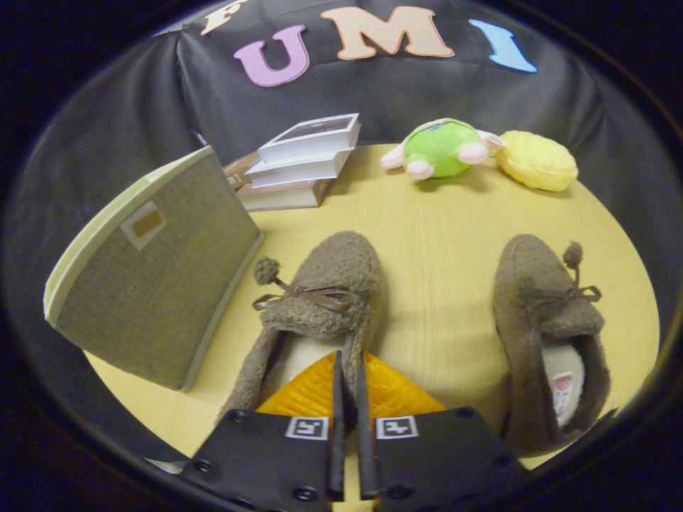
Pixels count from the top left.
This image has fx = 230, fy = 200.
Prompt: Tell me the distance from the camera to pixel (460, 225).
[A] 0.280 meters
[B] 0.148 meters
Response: A

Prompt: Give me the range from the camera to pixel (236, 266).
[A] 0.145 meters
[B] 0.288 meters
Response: B

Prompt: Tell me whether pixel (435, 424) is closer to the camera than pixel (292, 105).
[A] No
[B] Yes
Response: B

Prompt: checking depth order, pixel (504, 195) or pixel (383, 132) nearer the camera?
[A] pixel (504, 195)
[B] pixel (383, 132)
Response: A

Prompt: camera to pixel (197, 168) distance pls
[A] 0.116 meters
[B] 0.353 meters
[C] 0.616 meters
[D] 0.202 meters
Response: D

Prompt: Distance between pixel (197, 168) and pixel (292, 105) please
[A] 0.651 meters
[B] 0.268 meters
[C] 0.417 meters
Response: A

